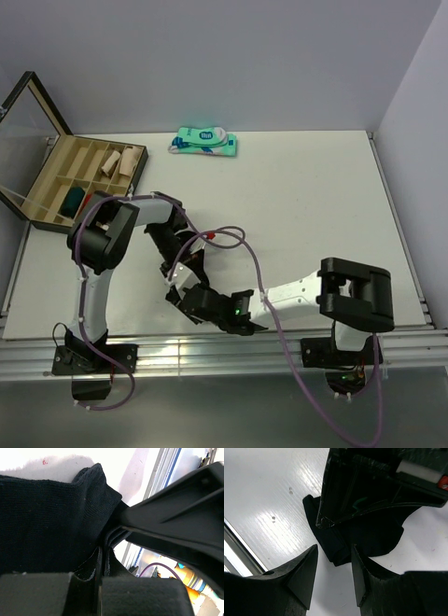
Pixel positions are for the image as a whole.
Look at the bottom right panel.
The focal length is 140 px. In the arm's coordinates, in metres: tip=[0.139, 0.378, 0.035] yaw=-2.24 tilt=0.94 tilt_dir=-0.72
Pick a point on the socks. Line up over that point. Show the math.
Socks: pixel (333, 543)
Where the gripper would land: (333, 547)
Offset right in the picture ~ -0.001 m
Offset up in the picture ~ 0.006 m
Picture right, in the arm's axes = (cos(yaw), sin(yaw)) = (cos(-2.24), sin(-2.24)) = (-0.620, -0.784)
Picture up, in the arm's axes = (-sin(yaw), cos(yaw)) = (0.784, -0.620)
Move = offset right * picture right + offset up * picture up = -0.001 * (-0.620, -0.784) + 0.006 * (0.784, -0.620) = (0.005, -0.003) m
Goal = tip + move = (0.139, 0.378) + (0.005, -0.003) = (0.144, 0.375) m
Length of the move = sqrt(0.005**2 + (-0.003)**2) = 0.006 m
Lined up before moving (within 0.02 m)? 0.006 < 0.02, so yes
